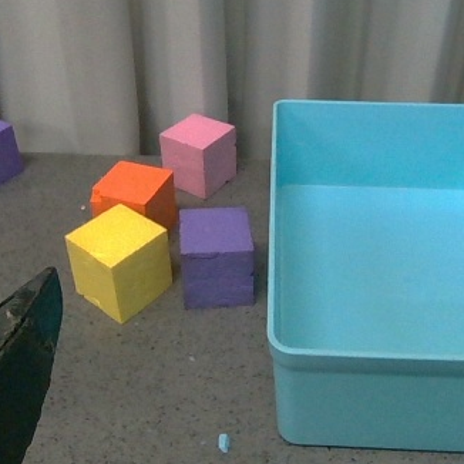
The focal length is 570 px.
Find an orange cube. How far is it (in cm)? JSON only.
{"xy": [140, 185], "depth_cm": 52.5}
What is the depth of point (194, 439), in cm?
37.2
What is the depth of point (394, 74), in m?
0.670
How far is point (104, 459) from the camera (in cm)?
36.1
